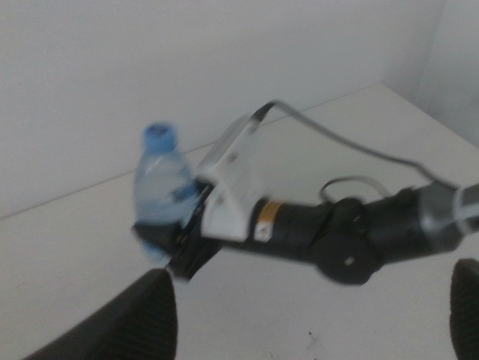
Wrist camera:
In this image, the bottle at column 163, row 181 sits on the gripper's left.
